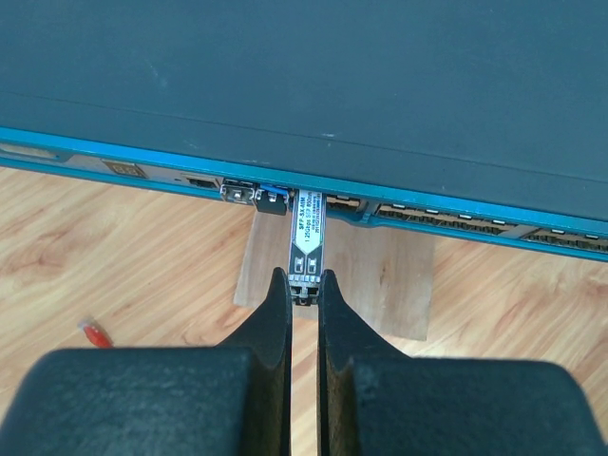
1. longest dimension the white printed label at pixel column 309, row 228
2.5 cm
